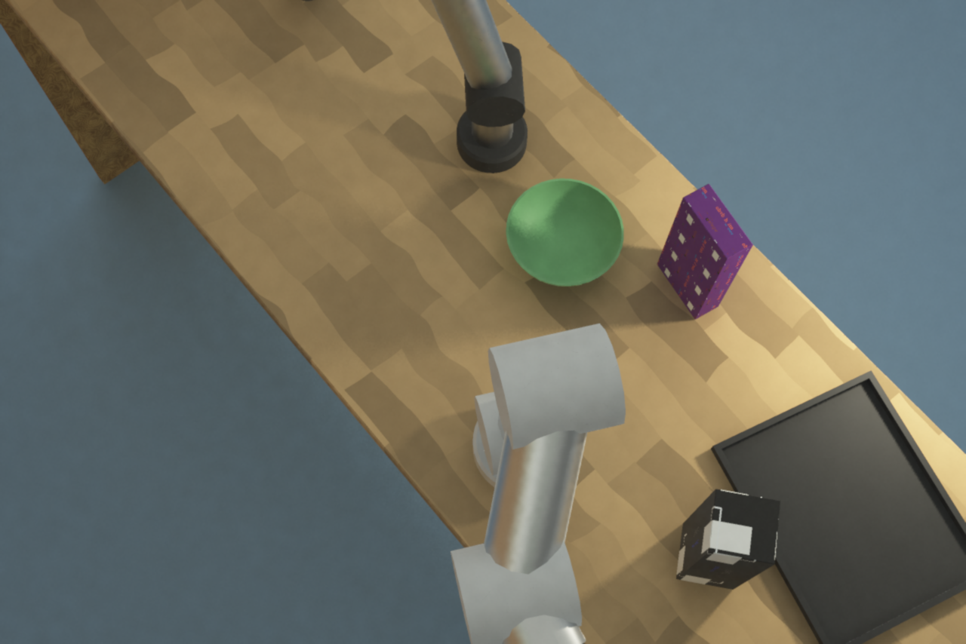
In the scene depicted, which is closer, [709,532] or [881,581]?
[709,532]

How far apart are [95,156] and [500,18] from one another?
1.009m

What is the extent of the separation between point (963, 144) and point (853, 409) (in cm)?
121.6

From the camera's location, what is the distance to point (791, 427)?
1.404m

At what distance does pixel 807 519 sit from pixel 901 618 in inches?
5.85

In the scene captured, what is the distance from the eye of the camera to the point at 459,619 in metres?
2.044

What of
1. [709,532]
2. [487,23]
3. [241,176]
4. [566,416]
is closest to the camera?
[566,416]

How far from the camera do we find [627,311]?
1.458 metres

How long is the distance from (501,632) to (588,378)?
23.9 centimetres

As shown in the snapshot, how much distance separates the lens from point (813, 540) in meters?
1.357

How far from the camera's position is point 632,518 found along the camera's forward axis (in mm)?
1366

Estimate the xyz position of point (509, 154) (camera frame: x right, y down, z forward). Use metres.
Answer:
(0.035, -0.217, 1.494)

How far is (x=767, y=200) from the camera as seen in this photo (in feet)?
7.679

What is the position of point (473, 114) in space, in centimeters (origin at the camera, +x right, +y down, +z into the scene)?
(-1.1, -25.1, 139.1)

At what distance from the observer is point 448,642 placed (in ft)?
6.660

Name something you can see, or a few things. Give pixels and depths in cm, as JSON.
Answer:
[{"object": "bowl", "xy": [564, 232], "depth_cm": 149.0}]

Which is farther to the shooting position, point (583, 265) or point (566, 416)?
point (583, 265)

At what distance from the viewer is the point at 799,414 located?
1.410 metres
